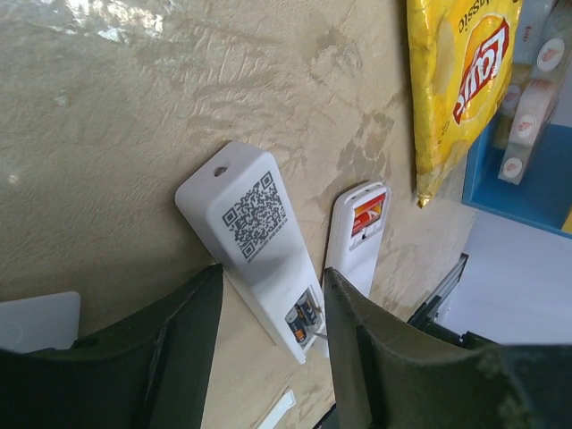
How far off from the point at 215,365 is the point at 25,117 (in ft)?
0.468

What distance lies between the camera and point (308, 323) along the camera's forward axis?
206mm

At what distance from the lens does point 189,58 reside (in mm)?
110

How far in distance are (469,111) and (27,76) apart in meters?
0.317

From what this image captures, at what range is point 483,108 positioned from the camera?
32.0 cm

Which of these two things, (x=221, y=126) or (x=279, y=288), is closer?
(x=221, y=126)

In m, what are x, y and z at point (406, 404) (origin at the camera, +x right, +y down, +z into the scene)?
(0.018, 0.029, 0.054)

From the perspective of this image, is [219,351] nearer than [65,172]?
No

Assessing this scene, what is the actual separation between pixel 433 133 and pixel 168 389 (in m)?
0.248

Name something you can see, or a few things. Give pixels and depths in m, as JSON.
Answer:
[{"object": "QR label", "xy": [255, 214], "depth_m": 0.129}]

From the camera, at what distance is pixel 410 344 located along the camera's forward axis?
7.4cm

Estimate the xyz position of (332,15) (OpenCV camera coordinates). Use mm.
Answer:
(18, -90, 155)

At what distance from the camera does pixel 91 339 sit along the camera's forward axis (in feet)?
0.243

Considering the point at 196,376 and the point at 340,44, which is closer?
the point at 196,376

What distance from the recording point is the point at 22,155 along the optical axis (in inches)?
3.33

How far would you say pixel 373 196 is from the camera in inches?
8.94

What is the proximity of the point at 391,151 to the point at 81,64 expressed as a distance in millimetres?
214

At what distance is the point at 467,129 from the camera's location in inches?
12.33
